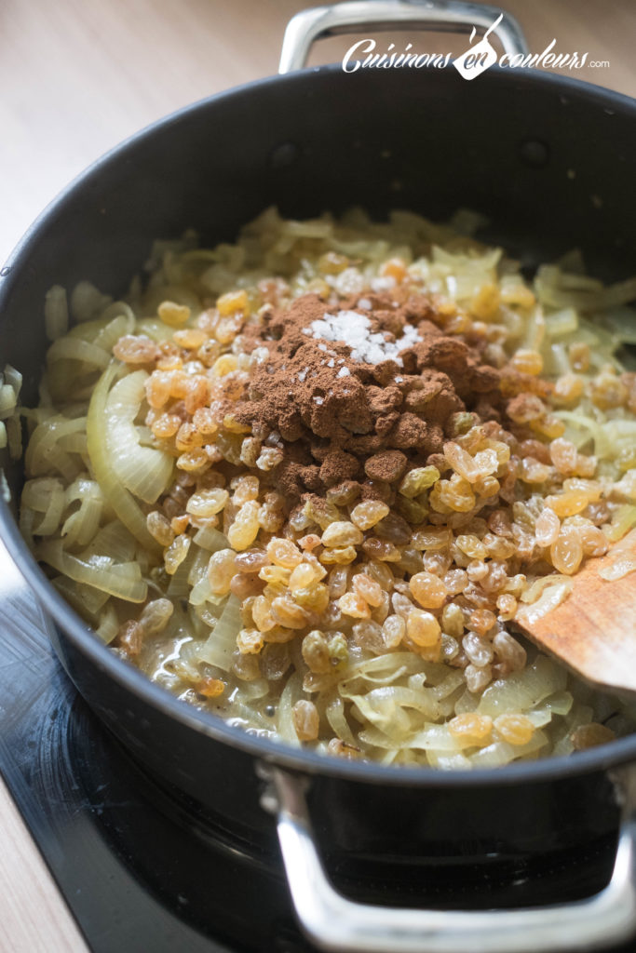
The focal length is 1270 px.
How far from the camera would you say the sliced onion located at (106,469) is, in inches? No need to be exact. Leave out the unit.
18
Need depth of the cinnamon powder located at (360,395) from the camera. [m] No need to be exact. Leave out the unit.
0.44
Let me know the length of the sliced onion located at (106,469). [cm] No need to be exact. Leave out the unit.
6
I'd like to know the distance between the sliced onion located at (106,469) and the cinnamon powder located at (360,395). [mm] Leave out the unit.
97
